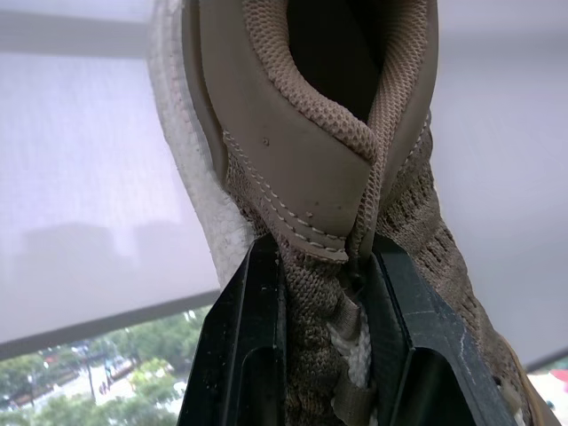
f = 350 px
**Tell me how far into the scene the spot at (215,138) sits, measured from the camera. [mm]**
96 millimeters

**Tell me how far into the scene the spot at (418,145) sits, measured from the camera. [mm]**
88 millimeters

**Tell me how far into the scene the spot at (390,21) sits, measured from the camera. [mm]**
83 millimeters

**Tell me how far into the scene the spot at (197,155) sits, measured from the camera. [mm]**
108 millimeters

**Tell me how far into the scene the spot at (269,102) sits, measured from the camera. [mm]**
67 millimeters

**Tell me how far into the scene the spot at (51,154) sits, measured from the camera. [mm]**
545 millimeters

